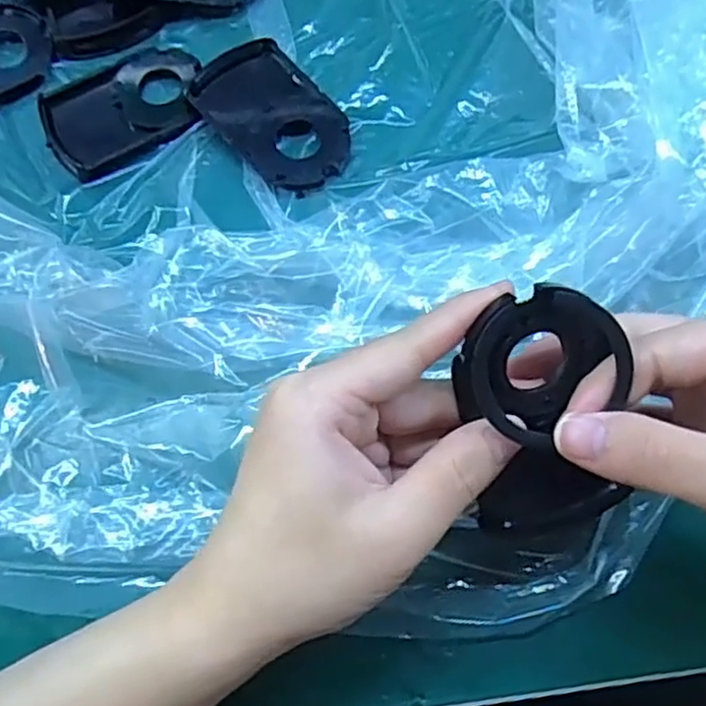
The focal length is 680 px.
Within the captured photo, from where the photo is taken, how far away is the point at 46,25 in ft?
1.26

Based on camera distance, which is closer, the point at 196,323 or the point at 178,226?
the point at 196,323

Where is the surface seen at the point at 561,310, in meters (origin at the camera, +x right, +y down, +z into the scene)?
(0.067, -0.014, 0.216)

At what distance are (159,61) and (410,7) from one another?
0.471 ft

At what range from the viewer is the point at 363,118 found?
1.176 feet

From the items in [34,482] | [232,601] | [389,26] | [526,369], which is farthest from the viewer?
[389,26]

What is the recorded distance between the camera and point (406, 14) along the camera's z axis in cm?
38.0

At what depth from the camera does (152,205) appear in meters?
0.34

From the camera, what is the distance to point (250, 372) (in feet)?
1.00

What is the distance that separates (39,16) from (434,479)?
13.83 inches

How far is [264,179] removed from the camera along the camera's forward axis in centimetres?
34.3

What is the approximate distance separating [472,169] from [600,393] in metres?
0.15

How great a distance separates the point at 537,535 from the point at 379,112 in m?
0.23

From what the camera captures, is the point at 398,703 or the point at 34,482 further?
the point at 34,482

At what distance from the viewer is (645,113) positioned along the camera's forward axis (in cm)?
29.4

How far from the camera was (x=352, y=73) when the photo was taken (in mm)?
368

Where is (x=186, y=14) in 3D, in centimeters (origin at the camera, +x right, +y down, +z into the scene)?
(-9.5, -19.3, 38.7)

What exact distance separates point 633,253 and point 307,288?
0.475 ft

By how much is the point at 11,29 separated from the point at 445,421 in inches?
13.44

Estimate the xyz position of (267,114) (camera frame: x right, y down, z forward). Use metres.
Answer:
(-0.045, -0.125, 0.355)

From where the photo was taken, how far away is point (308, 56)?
37.4 cm

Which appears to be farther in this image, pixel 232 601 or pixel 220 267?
pixel 220 267

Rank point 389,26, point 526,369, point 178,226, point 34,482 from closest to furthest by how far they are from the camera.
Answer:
1. point 526,369
2. point 34,482
3. point 178,226
4. point 389,26
